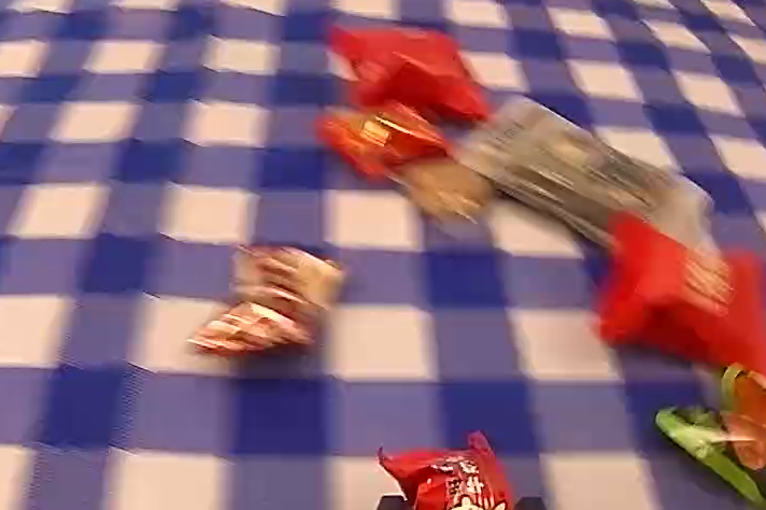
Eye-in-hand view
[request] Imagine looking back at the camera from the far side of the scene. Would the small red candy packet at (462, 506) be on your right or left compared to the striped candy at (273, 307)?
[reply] Left.
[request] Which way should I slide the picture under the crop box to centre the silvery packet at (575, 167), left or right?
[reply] Left.
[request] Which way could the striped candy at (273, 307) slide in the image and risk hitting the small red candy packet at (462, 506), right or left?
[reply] Right.
